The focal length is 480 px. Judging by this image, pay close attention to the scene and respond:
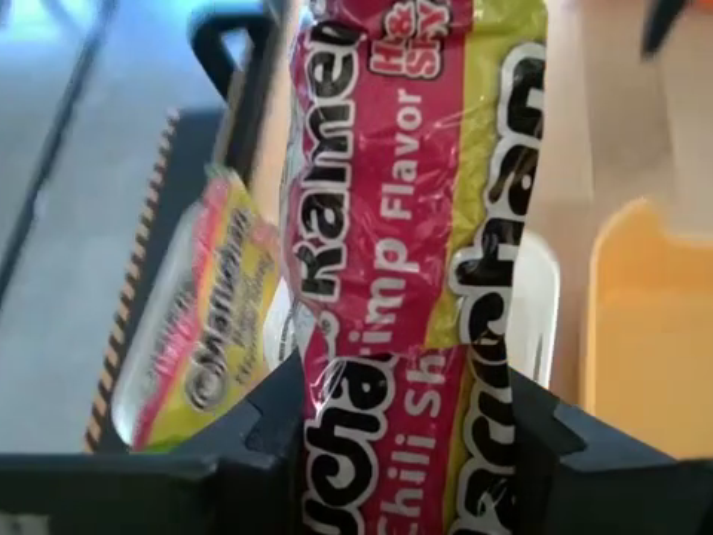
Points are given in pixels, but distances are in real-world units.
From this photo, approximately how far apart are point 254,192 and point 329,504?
1.024ft

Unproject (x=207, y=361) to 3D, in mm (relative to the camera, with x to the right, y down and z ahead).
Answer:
(-63, 40, 200)

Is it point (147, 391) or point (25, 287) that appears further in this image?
point (25, 287)

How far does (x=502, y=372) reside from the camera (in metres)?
0.07

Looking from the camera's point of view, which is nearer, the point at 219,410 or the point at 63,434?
the point at 219,410

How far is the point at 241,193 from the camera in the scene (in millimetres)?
235

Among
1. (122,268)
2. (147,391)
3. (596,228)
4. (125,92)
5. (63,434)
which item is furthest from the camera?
(125,92)

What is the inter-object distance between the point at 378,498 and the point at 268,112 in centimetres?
36.4

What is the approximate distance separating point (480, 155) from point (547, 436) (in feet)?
0.13

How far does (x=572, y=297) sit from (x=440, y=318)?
0.24 metres

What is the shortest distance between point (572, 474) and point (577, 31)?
1.259 feet

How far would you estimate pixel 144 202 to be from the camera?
1.47m

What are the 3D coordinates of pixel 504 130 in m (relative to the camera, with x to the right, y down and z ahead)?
(0.020, -0.019, 0.066)

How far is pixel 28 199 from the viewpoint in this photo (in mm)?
1588

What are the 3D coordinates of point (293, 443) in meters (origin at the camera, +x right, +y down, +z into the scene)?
(-0.008, 0.023, 0.062)

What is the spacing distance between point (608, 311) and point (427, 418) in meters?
0.24

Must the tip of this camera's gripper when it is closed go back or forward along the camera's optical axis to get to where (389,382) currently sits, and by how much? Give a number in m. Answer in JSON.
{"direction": "back", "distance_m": 0.043}

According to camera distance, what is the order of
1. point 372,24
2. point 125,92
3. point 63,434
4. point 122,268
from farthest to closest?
point 125,92
point 122,268
point 63,434
point 372,24

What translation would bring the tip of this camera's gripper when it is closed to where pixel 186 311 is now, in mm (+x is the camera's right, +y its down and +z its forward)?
(-81, -1, 99)

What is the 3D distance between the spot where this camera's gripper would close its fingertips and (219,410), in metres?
0.12

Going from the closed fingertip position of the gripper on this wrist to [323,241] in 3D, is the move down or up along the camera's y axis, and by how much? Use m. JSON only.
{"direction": "up", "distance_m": 0.024}

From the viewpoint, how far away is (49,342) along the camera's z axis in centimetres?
134.2

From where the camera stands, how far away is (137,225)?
4.734 ft

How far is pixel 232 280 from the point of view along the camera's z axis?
21.9 centimetres

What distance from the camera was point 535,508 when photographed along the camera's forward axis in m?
0.06

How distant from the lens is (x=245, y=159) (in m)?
0.37
